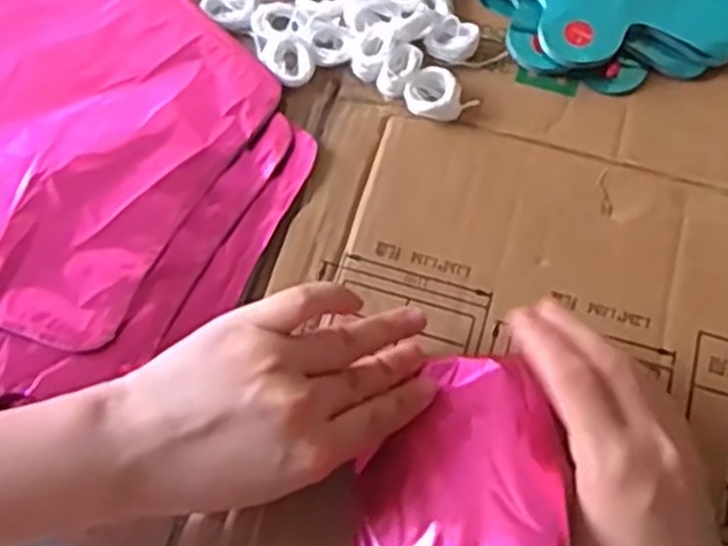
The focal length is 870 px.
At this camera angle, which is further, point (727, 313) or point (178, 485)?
point (727, 313)

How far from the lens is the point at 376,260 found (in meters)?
0.430

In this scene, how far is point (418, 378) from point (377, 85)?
15.6 centimetres

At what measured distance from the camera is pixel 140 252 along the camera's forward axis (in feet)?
1.377

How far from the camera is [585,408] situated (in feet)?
1.129

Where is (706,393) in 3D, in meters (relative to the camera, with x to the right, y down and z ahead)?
(0.160, 0.055, 0.407)

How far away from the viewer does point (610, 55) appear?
0.448 meters

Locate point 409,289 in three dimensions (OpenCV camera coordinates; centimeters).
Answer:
(2.3, 0.7, 42.6)

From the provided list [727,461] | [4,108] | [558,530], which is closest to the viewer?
[558,530]

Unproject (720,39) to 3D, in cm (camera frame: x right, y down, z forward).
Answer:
(19.2, -12.5, 44.8)

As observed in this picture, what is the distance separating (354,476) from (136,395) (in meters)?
0.100

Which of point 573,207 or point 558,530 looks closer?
point 558,530

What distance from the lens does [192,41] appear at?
1.500 feet

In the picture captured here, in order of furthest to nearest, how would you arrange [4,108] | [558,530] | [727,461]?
[4,108]
[727,461]
[558,530]

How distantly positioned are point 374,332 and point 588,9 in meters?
0.215

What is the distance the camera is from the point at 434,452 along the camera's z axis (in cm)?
37.9

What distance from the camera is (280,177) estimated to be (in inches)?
17.34

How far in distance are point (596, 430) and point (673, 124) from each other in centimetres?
19.2

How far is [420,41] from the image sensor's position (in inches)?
18.14

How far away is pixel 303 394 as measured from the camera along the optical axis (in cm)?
35.3

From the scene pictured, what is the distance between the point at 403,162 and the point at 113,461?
0.198 m

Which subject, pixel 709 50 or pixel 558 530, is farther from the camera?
pixel 709 50

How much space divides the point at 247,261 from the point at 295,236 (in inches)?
1.04
